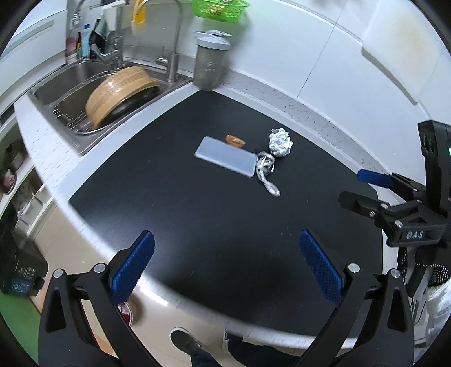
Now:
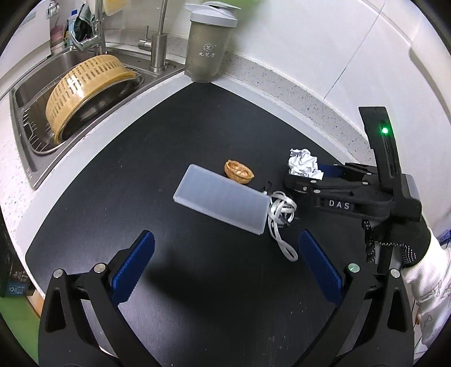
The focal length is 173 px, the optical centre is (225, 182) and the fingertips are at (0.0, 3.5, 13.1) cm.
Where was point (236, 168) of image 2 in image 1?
[233, 139]
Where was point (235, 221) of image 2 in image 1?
[234, 168]
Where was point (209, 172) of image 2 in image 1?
[217, 140]
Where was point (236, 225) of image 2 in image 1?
[234, 170]
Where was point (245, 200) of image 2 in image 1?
[240, 157]
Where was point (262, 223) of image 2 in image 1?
[252, 170]
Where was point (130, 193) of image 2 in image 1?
[164, 155]
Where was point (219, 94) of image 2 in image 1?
[219, 98]
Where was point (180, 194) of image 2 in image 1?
[199, 152]
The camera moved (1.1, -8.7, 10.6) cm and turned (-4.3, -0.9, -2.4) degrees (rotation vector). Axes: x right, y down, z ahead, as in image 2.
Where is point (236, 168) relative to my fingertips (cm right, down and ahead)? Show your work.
In image 1: (233, 139)
Lens distortion: small
Without the rotation = (233, 139) rotated by (4.3, 0.9, 2.4) degrees = (238, 125)
Shift in y = 125 - 168 = -43 px
Pixels from centre = 125 - 182 = -57 px
Depth = (focal length * move down - pixels from centre * move ahead) / shift = (173 * (-8.7) - (-57) * 10.6) / (-43) = (-1505.1 - (-604.2)) / (-43) = -900.9 / (-43) = 21.0 cm
Right of the camera = (x - centre x) * depth / focal length = (236 - 225) * 21.0 / 173 = 1.3 cm
Down from the camera = (y - centre y) * depth / focal length = (168 - 182) * 21.0 / 173 = -1.7 cm
From the fingertips = (right, down, depth) - fingertips = (1.3, -1.7, 21.0) - (0.0, 3.5, 13.1) = (1.3, -5.2, 7.9) cm
Between the fingers? no
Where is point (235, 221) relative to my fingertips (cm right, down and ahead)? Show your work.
In image 1: (234, 168)
Lens distortion: small
Without the rotation = (234, 168) rotated by (4.3, 0.9, 2.4) degrees = (238, 155)
Shift in y = 155 - 221 = -66 px
Pixels from centre = 155 - 182 = -27 px
Depth = (focal length * move down - pixels from centre * move ahead) / shift = (173 * (-8.7) - (-27) * 10.6) / (-66) = (-1505.1 - (-286.2)) / (-66) = -1218.9 / (-66) = 18.5 cm
Right of the camera = (x - centre x) * depth / focal length = (235 - 225) * 18.5 / 173 = 1.1 cm
Down from the camera = (y - centre y) * depth / focal length = (221 - 182) * 18.5 / 173 = 4.2 cm
From the fingertips = (right, down, depth) - fingertips = (1.1, 4.2, 18.5) - (0.0, 3.5, 13.1) = (1.1, 0.7, 5.4) cm
Between the fingers? no
